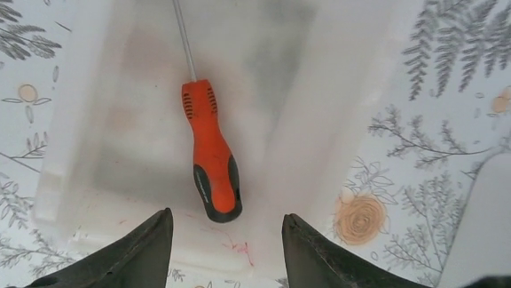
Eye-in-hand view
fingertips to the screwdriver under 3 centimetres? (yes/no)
No

